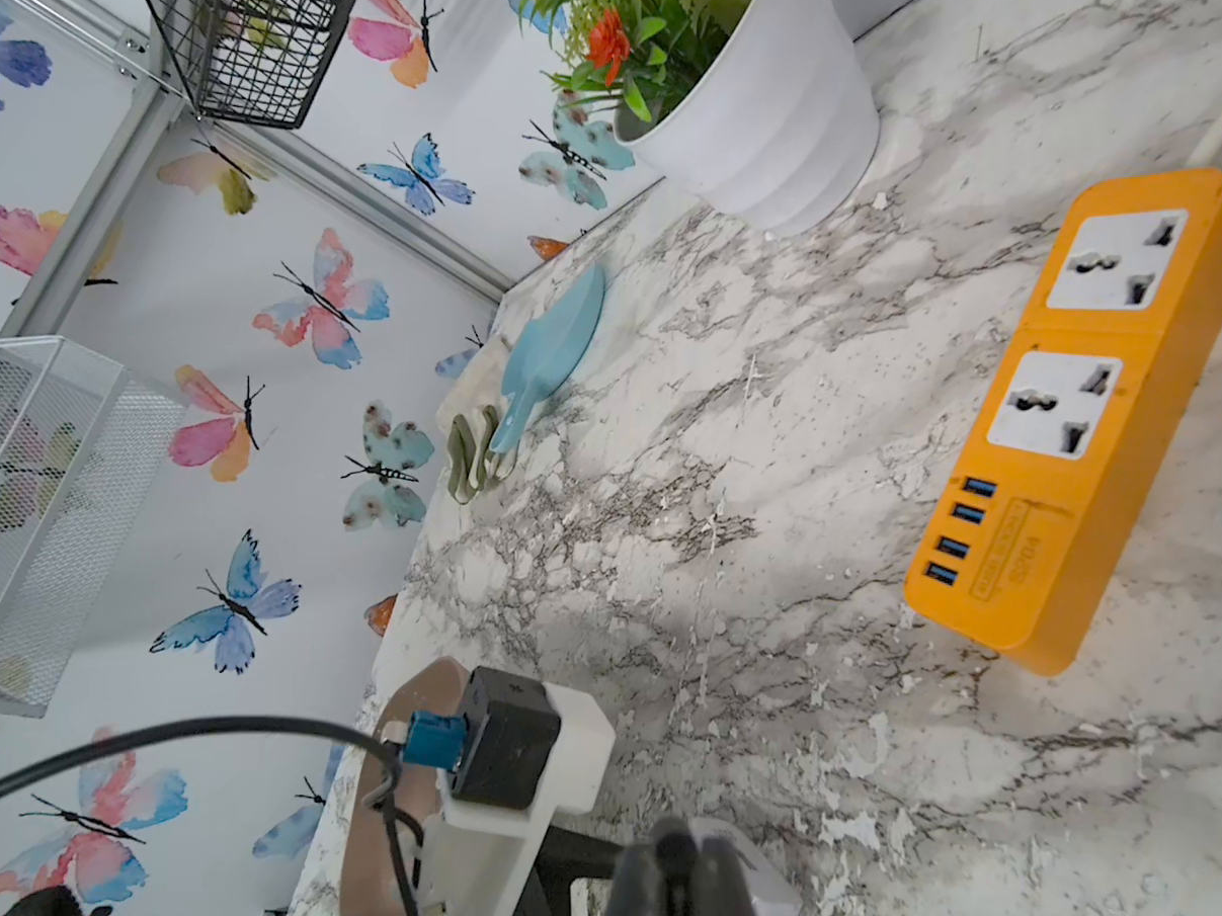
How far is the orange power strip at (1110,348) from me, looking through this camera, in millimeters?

About 216 mm.

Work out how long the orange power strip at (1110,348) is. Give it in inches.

About 6 in.

